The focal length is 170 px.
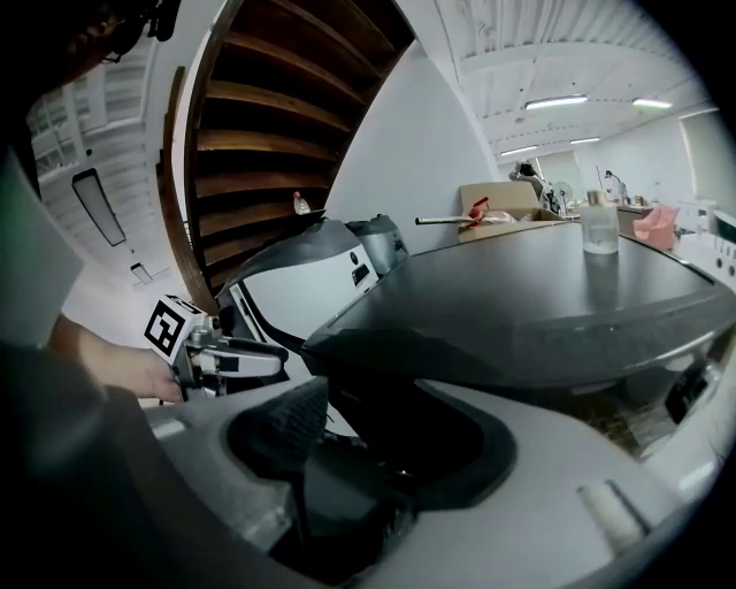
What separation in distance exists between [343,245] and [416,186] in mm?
1143

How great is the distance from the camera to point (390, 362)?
0.528 ft

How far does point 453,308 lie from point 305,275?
405mm

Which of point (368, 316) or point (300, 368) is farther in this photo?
point (300, 368)

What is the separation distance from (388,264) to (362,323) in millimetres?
920

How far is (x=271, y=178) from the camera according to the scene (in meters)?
1.094

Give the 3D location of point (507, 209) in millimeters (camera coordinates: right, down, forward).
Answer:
(980, -596, 951)

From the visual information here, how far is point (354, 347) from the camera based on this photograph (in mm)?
207

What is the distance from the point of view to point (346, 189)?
61.76 inches

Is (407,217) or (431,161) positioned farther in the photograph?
(407,217)

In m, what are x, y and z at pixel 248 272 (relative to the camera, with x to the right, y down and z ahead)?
(-0.385, -0.073, 0.493)

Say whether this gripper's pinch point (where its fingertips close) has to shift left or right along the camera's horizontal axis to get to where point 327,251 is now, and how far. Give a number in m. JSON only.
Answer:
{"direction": "left", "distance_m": 0.122}

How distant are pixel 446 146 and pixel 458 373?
1649 millimetres

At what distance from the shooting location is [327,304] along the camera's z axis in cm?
51.5

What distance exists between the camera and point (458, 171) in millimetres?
1123

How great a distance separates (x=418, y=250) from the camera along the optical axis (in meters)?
1.588

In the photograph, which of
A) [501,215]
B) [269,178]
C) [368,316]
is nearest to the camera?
[368,316]

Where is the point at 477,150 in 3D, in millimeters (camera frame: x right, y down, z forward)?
(850, -1123, 976)

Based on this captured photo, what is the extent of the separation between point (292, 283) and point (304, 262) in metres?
0.068

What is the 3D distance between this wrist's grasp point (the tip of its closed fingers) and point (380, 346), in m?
0.088

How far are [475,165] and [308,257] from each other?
1469 mm

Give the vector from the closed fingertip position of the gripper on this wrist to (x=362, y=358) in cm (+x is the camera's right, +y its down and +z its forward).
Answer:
(0.1, 1.7, 7.6)

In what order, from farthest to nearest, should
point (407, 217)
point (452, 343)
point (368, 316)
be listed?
point (407, 217), point (368, 316), point (452, 343)

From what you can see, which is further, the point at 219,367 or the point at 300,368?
the point at 300,368

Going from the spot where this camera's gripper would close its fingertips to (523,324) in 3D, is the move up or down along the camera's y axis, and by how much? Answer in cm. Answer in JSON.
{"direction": "up", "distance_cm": 2.7}

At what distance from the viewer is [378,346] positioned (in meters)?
0.193

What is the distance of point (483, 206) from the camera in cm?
72.9
